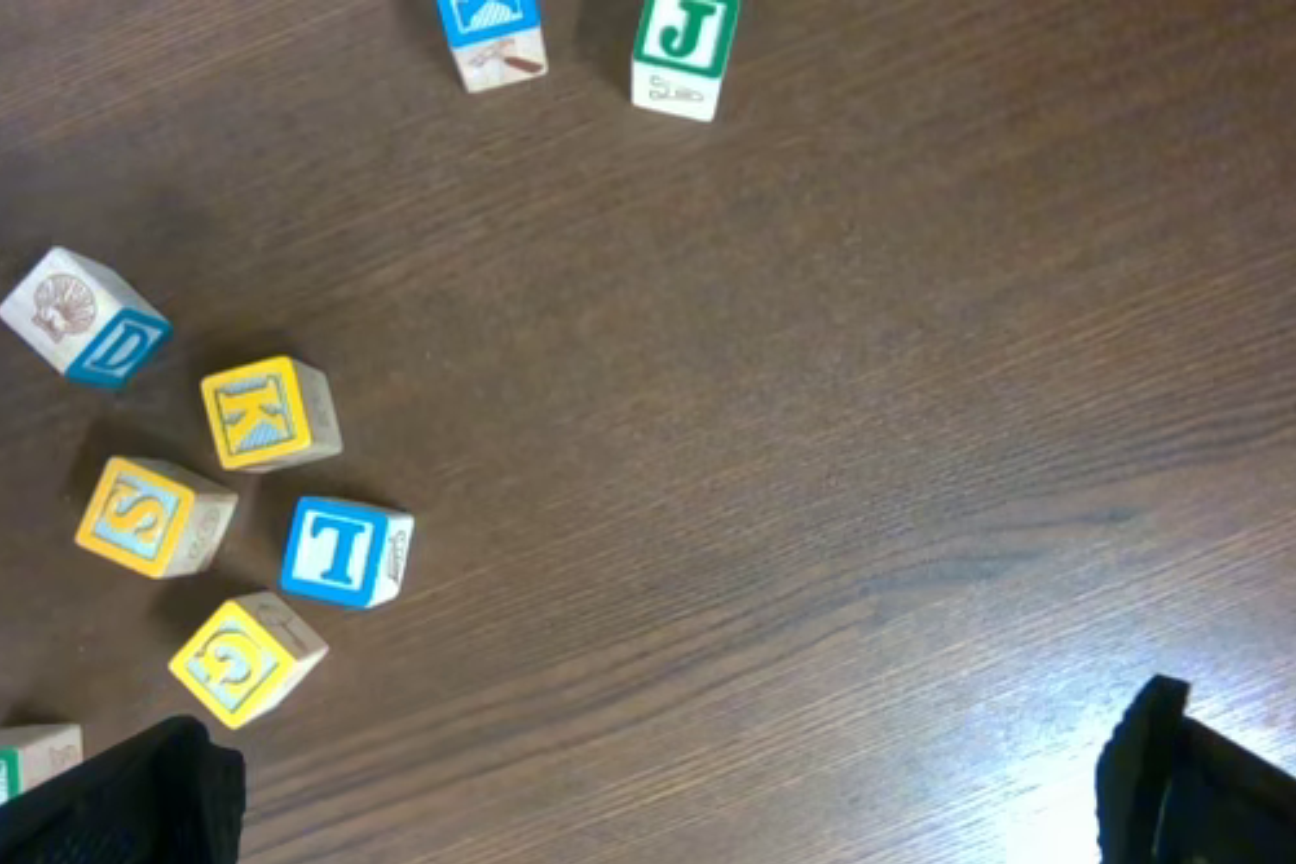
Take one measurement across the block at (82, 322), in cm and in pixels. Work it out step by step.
True size ≈ 3.4 cm
Edge pixels: (49, 360), (122, 279)
Size in the image = √((122 − 49)² + (360 − 279)²) = 109 px
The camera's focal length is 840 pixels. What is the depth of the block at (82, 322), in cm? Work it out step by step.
Distance from the camera = focal length × true size / size in the image = 840 × 3.4 / 109 = 26.2 cm
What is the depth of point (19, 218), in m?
0.30
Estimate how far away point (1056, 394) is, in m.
0.30
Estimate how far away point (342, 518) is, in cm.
26.4
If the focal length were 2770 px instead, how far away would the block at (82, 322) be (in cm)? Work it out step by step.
Distance from the camera = focal length × true size / size in the image = 2770 × 3.4 / 109 = 86.4 cm
